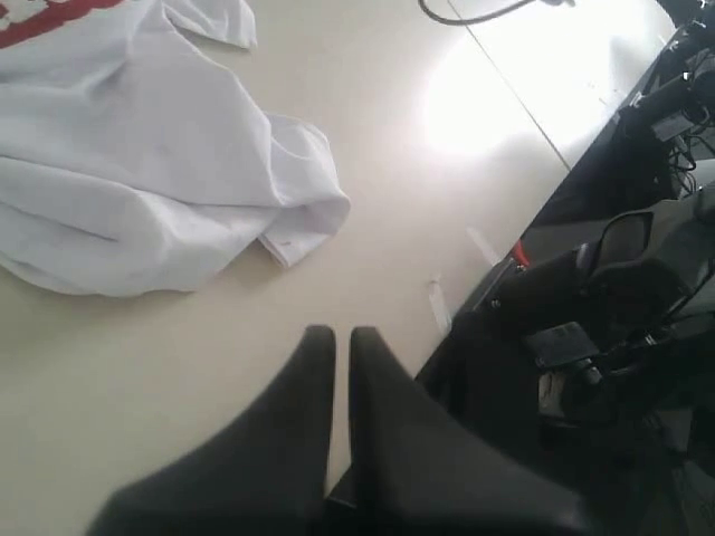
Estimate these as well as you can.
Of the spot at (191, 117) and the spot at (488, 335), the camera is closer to the spot at (191, 117).
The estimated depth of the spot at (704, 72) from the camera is 97.1 cm.
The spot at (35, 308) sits 32.8 cm from the camera.
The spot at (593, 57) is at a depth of 115.7 cm.
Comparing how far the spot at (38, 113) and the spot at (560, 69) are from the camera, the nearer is the spot at (38, 113).
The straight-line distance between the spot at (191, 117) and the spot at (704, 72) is 94.7 cm.
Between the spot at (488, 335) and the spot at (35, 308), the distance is 38.9 cm.
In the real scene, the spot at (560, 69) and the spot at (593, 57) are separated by 20.1 cm, point to point.
